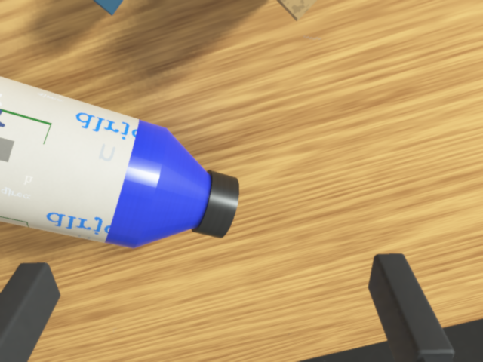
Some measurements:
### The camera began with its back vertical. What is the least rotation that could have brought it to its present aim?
52 deg

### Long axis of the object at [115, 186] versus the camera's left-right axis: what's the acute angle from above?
23 deg

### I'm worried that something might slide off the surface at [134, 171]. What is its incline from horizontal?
46 deg

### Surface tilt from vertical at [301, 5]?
90 deg

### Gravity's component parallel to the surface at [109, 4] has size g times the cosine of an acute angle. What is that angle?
90 deg

